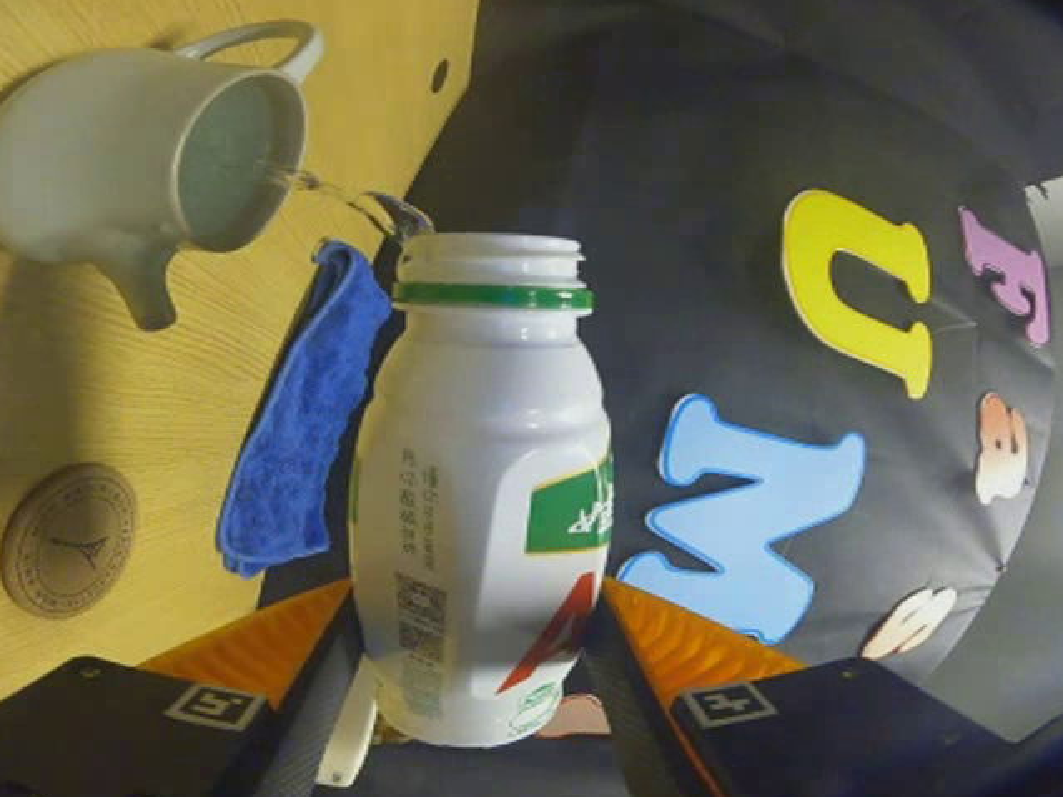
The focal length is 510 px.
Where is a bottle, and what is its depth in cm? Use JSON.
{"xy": [484, 445], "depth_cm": 9.0}
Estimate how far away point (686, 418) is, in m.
0.473
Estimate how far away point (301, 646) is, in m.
0.100
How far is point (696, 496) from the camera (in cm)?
48.2
